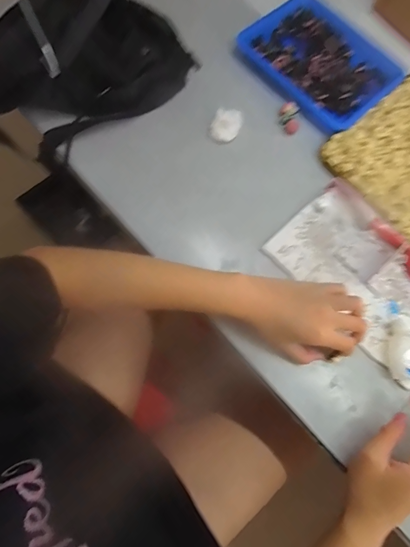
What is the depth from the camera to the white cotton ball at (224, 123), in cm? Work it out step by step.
Edges: (225, 108), (225, 143)
Real span across the line of sight: about 4.9 cm
Span in pixels = 143 - 108 = 35 px
Focal length: about 320 px
Depth = focal length * real span / span in pixels = 320 * 4.9 / 35 = 44.8 cm
